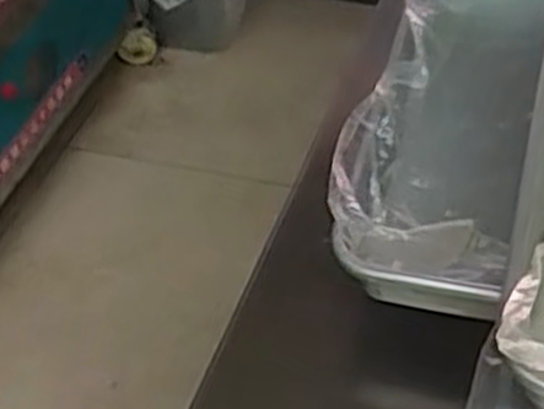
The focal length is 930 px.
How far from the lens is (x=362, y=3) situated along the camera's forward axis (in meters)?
2.358

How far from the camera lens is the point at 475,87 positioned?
2.301 feet

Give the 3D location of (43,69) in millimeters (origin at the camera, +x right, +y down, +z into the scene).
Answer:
(-482, -285, 1994)

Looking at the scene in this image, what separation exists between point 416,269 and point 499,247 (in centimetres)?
4.8

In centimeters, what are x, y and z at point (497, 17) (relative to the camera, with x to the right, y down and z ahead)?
(18.4, -15.2, 75.6)

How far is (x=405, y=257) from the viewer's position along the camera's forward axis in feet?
1.745

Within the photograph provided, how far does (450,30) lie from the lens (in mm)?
742

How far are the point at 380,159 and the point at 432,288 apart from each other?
0.120 metres

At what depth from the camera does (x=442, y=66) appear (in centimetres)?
71.7

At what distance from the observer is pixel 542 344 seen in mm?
523

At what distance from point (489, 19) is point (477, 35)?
1.05 inches

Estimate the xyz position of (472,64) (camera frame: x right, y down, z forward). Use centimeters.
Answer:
(15.5, -10.8, 71.9)

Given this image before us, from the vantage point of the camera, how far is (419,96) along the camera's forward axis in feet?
2.142

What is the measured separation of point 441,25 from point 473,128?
0.361 feet

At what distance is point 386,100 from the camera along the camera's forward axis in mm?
620

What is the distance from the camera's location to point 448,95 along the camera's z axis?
2.308 ft

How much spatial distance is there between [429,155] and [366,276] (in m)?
0.148

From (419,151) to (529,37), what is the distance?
15.9 centimetres
